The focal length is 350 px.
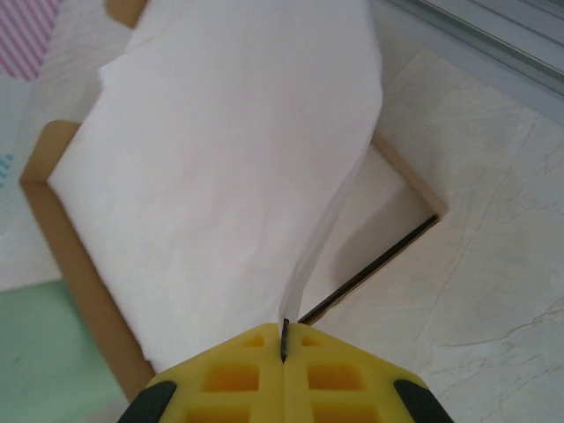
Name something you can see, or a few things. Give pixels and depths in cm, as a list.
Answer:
- white napkin (228, 175): 19.1 cm

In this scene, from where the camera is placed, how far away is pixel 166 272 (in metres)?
0.21

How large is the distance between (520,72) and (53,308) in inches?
11.69

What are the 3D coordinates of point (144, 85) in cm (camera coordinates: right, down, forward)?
(-8.2, -7.8, 21.1)

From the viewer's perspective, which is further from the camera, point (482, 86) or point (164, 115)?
point (164, 115)

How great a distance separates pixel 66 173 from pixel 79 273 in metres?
0.08

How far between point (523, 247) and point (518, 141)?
0.157ft

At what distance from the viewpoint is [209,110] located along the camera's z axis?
0.629 feet

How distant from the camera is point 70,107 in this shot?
31.8 cm

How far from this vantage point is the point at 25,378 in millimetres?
194

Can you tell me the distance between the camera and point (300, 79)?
0.17 m

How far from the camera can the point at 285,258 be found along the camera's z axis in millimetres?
183

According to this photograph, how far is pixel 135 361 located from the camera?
0.23m

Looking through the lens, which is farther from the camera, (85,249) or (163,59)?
(85,249)

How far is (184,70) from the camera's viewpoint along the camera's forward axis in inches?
7.71

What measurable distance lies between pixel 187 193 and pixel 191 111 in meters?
0.05

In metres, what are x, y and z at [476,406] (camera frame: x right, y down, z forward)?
(0.098, 0.096, 0.169)

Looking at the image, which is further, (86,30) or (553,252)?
(86,30)
